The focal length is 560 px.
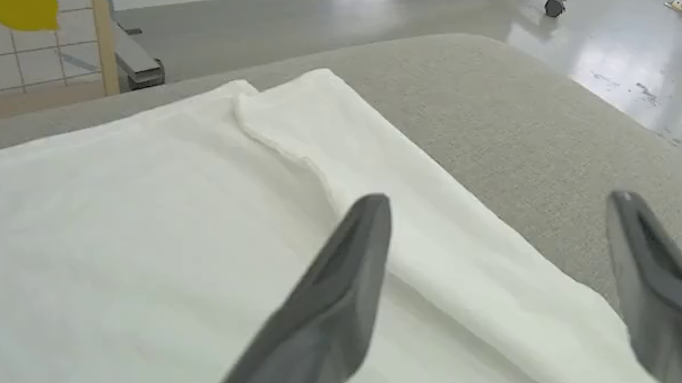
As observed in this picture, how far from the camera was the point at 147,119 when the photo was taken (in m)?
0.382

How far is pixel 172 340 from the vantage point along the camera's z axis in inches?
10.16

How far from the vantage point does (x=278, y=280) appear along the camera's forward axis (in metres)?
0.286

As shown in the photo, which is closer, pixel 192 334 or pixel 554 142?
pixel 192 334

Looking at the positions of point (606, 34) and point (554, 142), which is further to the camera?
point (606, 34)

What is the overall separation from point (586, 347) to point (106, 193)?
0.860 ft

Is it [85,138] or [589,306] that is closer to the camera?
[589,306]

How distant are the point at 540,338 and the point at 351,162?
161 millimetres

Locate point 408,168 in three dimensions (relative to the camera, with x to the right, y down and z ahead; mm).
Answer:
(44, -15, 365)

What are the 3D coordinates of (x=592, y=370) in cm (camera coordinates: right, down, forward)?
(12.5, 9.1, 26.2)

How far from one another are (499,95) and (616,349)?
0.259 m

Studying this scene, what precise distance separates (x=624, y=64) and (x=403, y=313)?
1.386 meters

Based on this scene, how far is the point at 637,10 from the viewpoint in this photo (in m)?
1.695

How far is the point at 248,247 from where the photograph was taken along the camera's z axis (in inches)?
11.82

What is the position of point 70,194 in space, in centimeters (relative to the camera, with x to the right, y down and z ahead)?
(-13.4, 0.1, 32.0)

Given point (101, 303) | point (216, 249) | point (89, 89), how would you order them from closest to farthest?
point (101, 303) → point (216, 249) → point (89, 89)

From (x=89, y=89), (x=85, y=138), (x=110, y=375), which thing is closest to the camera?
(x=110, y=375)

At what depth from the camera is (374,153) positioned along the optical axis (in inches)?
14.71

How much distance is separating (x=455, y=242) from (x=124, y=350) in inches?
6.59

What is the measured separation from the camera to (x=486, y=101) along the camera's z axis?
457 mm

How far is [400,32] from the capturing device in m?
1.325

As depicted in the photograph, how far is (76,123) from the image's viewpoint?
0.371 meters
